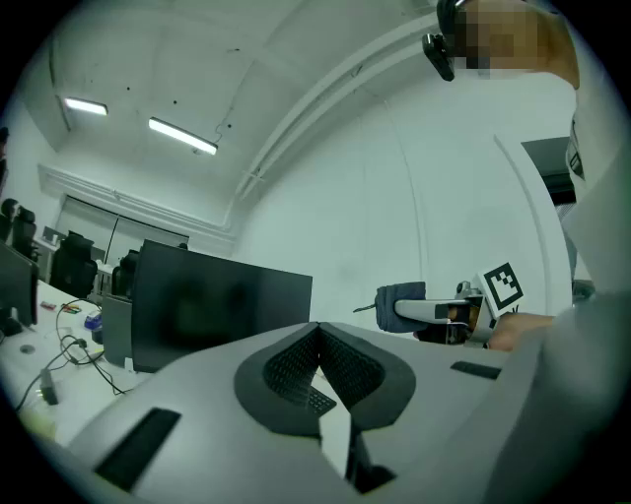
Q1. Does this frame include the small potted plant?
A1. nope

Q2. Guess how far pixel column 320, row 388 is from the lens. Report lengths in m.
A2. Its depth is about 0.606 m.

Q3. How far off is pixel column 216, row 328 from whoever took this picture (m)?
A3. About 0.355 m.

